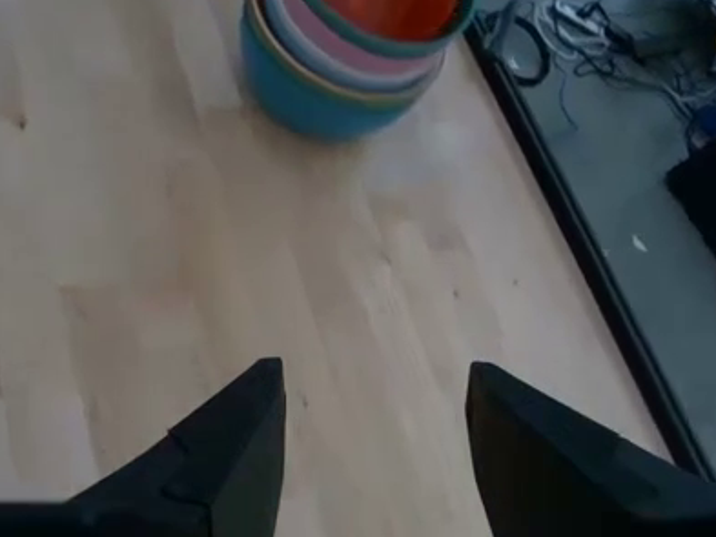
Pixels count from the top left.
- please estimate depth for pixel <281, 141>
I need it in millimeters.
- 521 mm.
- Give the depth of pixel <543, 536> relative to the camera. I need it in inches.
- 3.1 in.
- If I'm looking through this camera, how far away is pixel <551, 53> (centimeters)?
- 223.4 cm.
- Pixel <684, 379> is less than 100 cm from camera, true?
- No.
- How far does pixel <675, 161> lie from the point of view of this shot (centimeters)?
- 227.6 cm.
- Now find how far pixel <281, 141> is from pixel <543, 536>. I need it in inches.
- 18.7 in.
